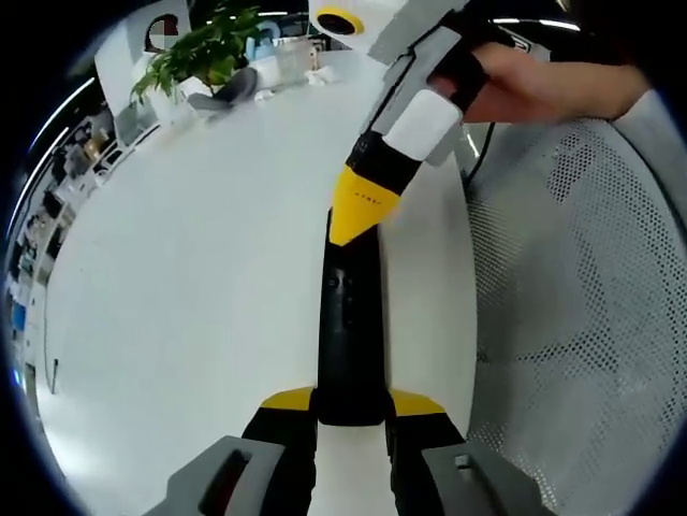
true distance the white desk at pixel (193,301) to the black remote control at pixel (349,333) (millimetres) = 136
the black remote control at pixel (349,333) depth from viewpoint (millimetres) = 113
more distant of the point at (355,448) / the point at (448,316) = point at (448,316)
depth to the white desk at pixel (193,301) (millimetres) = 151
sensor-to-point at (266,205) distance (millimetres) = 193
